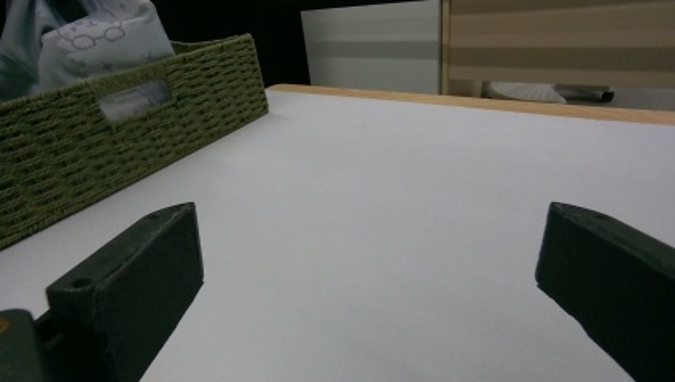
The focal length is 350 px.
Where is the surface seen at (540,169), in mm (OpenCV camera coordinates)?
(187, -19, 317)

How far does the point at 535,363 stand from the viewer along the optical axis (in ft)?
0.565

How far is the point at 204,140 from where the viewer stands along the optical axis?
47.4 centimetres

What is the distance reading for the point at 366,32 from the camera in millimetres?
1596

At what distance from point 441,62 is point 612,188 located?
1.351 m

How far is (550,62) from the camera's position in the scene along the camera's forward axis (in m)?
1.262

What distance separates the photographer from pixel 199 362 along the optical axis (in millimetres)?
198

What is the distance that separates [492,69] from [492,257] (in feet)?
4.553

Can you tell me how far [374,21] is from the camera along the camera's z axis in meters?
1.550

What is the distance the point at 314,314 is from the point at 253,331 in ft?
0.125

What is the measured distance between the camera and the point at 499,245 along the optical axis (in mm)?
245

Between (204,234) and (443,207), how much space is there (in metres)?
0.208

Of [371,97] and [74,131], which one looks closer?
[74,131]

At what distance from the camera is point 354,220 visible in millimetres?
292

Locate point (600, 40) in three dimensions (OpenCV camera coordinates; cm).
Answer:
(87.4, -49.7, 113.6)

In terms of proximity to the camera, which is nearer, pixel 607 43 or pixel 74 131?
pixel 74 131

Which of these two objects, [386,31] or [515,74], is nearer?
[515,74]
